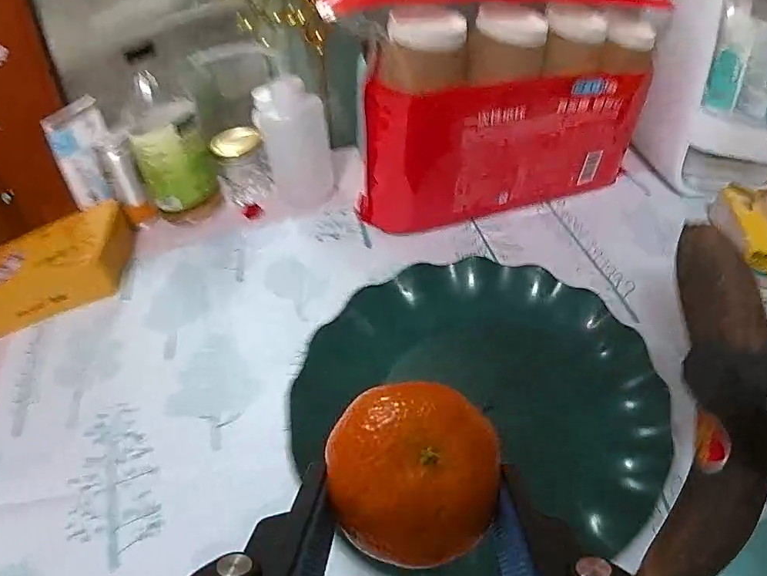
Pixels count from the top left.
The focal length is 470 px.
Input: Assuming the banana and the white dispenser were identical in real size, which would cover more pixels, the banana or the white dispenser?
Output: the banana
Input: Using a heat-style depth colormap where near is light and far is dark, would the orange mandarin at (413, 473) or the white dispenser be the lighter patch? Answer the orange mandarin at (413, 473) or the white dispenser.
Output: the orange mandarin
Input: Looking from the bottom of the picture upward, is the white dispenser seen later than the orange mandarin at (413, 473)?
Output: yes
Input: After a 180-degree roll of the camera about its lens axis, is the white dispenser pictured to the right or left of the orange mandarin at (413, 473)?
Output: left
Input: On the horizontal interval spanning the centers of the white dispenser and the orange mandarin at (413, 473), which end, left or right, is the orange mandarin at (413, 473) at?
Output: left
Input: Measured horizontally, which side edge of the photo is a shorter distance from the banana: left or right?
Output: right
